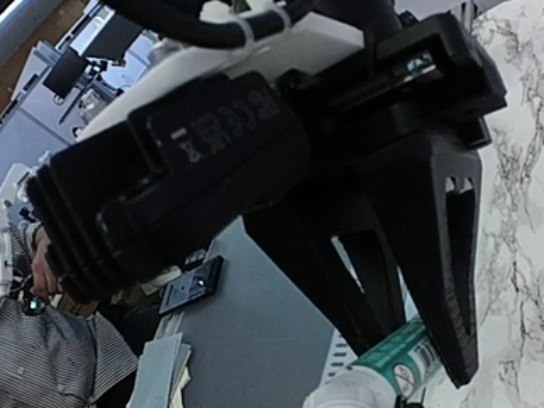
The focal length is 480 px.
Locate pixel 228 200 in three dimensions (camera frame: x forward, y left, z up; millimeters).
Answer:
(75, 7, 1)

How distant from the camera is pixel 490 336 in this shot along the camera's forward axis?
350 mm

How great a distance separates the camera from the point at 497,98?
0.428 feet

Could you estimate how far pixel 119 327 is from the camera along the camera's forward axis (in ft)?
3.530

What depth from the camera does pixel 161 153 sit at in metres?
0.069

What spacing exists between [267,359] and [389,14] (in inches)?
18.92

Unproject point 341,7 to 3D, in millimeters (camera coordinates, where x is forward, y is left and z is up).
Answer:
(140, -21, 61)

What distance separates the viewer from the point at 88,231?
69mm

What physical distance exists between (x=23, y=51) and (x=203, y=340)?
4.688 meters

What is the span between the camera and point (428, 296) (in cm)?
13.0

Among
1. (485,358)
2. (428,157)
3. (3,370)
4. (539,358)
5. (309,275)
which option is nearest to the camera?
(428,157)

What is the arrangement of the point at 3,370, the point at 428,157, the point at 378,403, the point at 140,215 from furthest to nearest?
the point at 3,370
the point at 428,157
the point at 378,403
the point at 140,215

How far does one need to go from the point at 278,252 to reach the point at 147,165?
0.271 feet

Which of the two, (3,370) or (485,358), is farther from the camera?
(3,370)

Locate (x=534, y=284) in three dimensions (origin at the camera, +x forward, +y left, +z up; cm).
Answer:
(34.2, -20.8, -6.6)

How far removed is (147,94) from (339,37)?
0.057 metres

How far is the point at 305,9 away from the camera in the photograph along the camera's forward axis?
9.8cm

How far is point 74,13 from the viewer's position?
4477mm

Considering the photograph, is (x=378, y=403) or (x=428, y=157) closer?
(x=378, y=403)

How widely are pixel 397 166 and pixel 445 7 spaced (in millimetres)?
709

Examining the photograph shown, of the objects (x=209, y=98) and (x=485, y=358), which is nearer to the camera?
(x=209, y=98)

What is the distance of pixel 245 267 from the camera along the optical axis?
2.369ft

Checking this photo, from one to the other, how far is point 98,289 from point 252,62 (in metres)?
0.057
